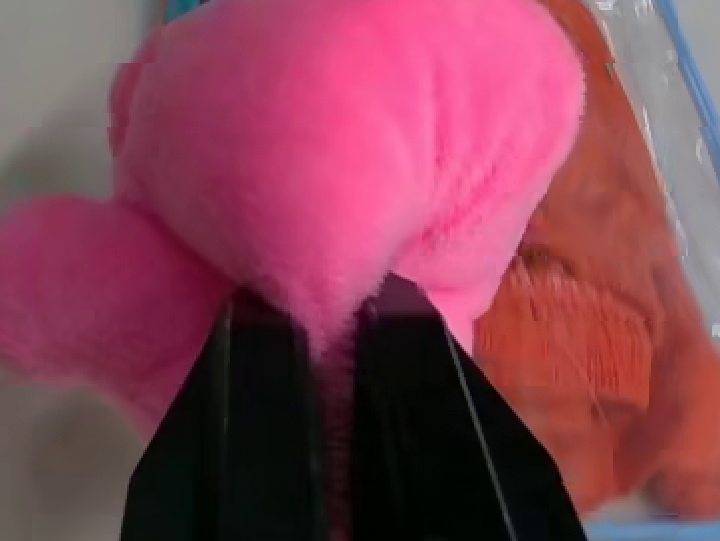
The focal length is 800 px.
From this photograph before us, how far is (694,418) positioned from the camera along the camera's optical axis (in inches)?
10.03

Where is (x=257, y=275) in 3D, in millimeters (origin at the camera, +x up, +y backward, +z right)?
(0, -80, -10)

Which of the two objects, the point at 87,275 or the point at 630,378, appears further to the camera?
the point at 630,378

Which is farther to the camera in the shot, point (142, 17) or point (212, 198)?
point (142, 17)

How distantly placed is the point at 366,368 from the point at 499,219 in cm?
4.3

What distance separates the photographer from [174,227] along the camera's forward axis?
95 millimetres

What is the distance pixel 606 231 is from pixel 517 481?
21.7cm

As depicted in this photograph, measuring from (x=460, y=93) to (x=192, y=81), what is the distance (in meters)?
0.032

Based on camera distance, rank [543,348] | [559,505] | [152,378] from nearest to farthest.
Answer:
[559,505] < [152,378] < [543,348]

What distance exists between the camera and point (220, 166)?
0.083m

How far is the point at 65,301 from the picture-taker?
101 mm

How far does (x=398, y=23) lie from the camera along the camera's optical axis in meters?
0.094

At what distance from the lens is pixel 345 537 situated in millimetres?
77

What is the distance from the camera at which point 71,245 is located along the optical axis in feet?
0.343

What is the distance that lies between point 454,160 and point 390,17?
19 millimetres

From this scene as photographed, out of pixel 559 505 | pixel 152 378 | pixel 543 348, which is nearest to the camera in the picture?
pixel 559 505

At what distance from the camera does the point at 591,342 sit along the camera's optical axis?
24.6 cm

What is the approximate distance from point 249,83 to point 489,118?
1.26 inches

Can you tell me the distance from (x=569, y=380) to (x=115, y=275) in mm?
166

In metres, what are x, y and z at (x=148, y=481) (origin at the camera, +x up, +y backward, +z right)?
(-0.017, -0.066, -0.018)

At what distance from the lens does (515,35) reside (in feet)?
0.347

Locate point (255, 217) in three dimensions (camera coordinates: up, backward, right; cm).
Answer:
(0.5, -8.0, -1.1)

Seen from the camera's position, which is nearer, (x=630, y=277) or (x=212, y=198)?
(x=212, y=198)
